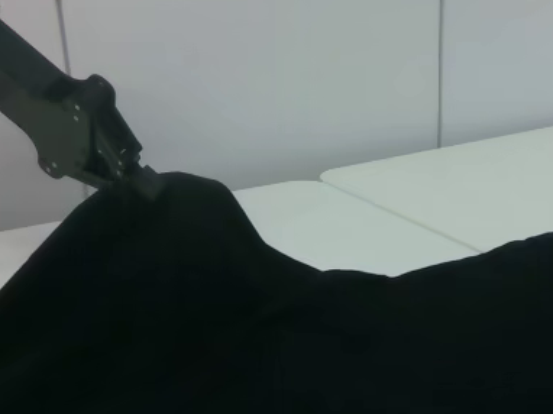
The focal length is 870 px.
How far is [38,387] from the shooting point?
477 millimetres

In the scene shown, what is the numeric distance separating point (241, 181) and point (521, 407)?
0.542 metres

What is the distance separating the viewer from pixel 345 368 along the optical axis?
0.490 meters

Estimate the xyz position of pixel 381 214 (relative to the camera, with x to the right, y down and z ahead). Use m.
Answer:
(0.094, 0.007, 0.779)

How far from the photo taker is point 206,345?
1.726ft

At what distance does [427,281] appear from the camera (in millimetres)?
607

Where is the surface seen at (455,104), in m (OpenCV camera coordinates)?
(0.210, -0.120, 1.020)

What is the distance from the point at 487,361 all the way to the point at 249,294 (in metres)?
0.163

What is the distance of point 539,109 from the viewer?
1072mm

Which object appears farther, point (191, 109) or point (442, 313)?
point (191, 109)

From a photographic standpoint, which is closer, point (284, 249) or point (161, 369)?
point (161, 369)

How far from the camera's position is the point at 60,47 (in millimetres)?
829

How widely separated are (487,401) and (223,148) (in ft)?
1.735

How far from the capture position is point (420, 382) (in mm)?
469

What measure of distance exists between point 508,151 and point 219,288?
1.678ft

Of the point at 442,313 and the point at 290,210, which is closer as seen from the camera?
the point at 442,313

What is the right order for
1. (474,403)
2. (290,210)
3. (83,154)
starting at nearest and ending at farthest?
(474,403), (83,154), (290,210)

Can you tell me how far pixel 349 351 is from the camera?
20.05 inches

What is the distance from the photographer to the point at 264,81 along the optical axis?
0.917 m

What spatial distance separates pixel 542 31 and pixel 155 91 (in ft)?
1.554

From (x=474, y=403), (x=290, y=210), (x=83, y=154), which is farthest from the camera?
(x=290, y=210)

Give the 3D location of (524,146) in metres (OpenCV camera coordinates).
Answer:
(0.283, -0.069, 0.985)

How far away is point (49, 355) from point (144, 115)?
41.7cm
